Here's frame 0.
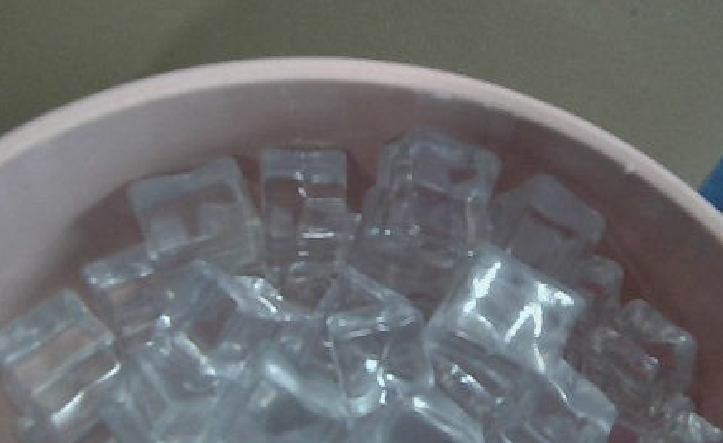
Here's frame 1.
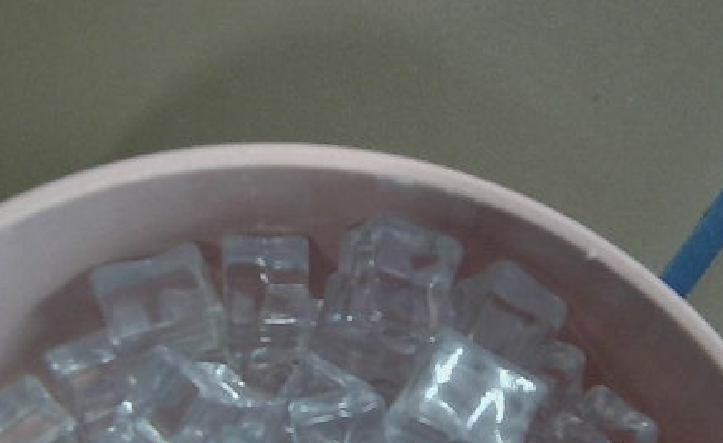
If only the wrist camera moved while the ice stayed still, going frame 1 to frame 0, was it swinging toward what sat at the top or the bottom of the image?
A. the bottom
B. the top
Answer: A.
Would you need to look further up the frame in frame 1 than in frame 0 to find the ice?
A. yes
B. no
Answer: B.
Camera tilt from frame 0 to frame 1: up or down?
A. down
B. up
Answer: B.
